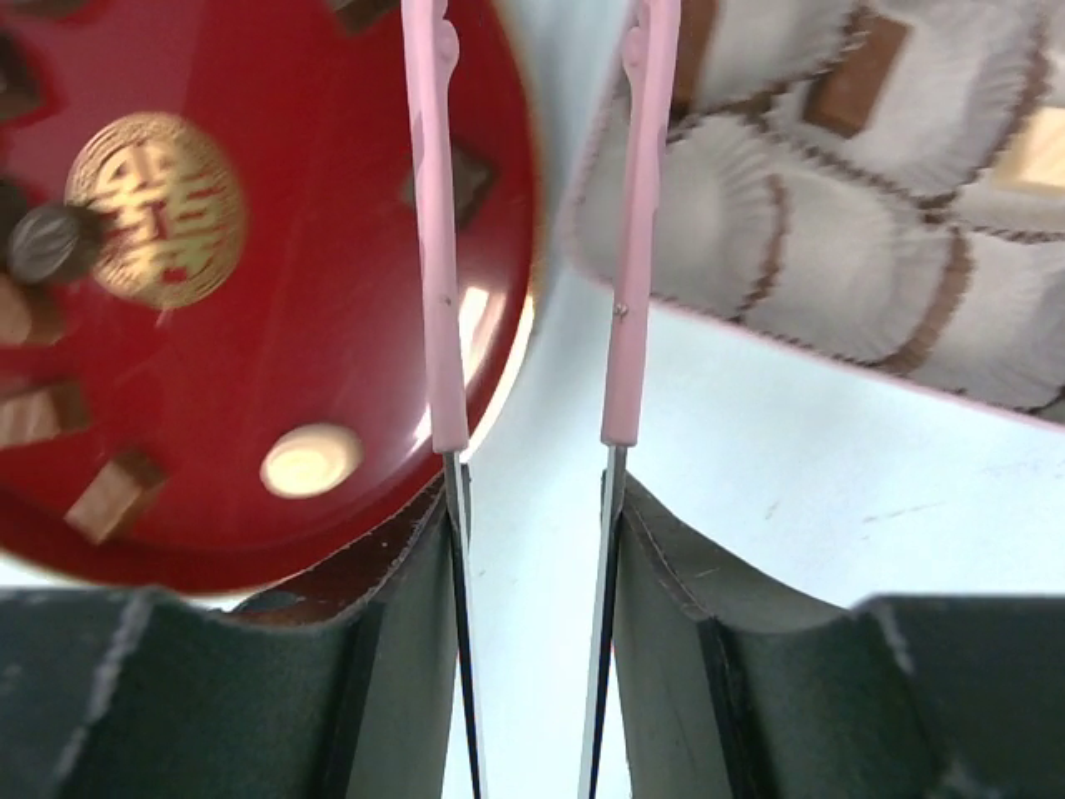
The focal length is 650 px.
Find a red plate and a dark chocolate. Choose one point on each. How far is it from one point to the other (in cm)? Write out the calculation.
Red plate: pixel (263, 112), depth: about 23.9 cm
Dark chocolate: pixel (57, 242), depth: about 24.2 cm
Offset across the image: about 9.2 cm
Depth offset = 24.2 - 23.9 = 0.3 cm
Total distance = sqrt(offset across the image^2 + depth offset^2) = sqrt(9.2^2 + 0.3^2) = 9.2 cm
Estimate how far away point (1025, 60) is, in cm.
19.6
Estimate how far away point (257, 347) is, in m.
0.260
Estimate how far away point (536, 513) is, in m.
0.272
